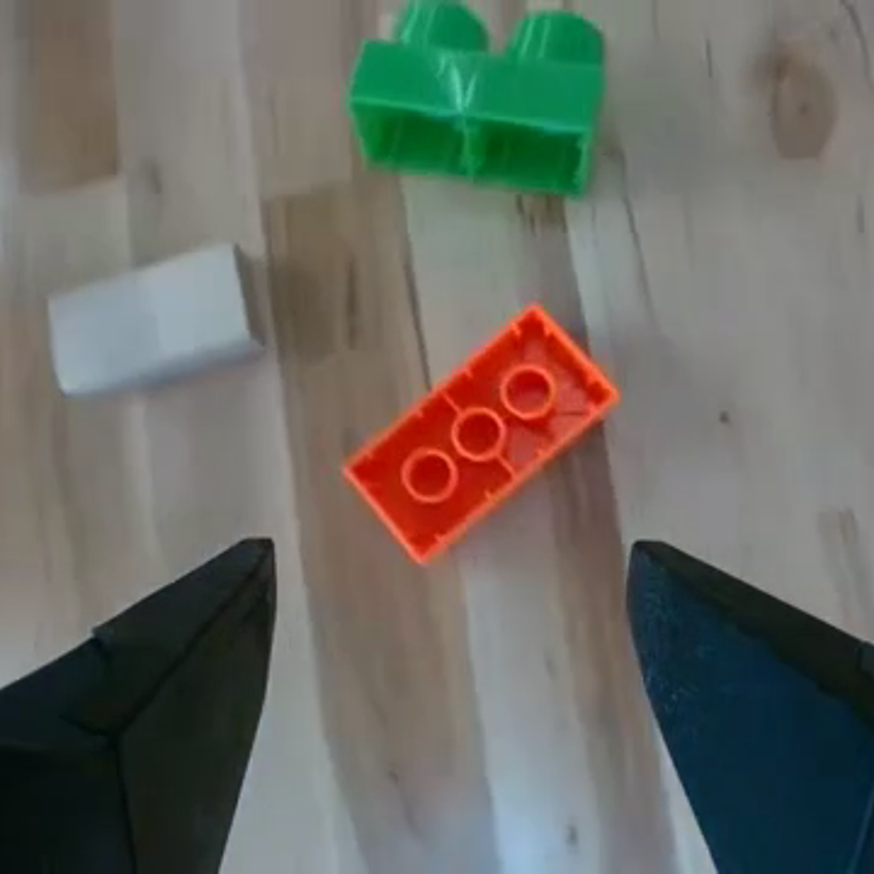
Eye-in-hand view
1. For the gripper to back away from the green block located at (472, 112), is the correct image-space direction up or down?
down
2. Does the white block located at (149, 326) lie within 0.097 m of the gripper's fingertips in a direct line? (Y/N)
N
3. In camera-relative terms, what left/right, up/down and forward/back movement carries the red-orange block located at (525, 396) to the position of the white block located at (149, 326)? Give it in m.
left 0.103 m, up 0.022 m and forward 0.027 m
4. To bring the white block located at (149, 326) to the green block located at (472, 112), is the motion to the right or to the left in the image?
right
